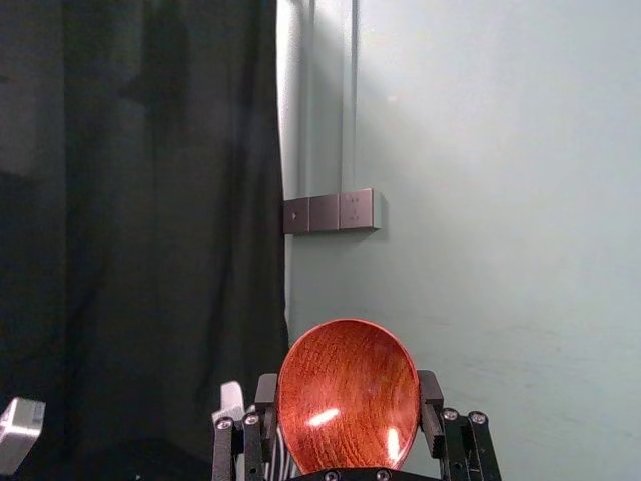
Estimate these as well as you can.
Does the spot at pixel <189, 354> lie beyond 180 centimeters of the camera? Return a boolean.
false
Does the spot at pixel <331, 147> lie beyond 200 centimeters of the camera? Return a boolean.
false
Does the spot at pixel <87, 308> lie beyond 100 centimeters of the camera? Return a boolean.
false
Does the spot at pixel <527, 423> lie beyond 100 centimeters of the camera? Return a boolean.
false
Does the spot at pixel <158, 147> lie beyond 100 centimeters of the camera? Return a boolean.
false
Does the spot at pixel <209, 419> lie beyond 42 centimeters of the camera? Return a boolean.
true
